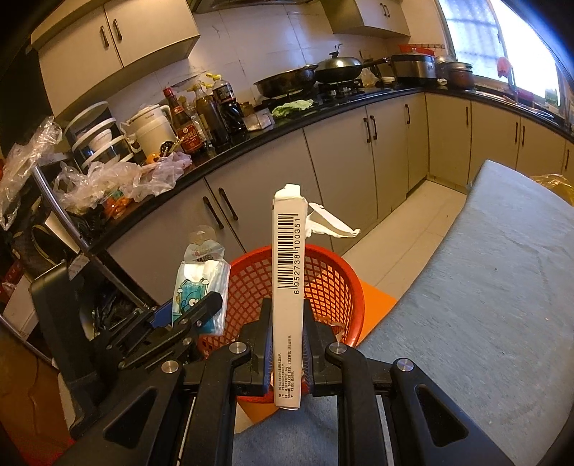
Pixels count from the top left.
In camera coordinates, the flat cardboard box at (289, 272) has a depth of 95 mm.
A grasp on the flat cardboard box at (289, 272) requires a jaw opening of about 14 mm.
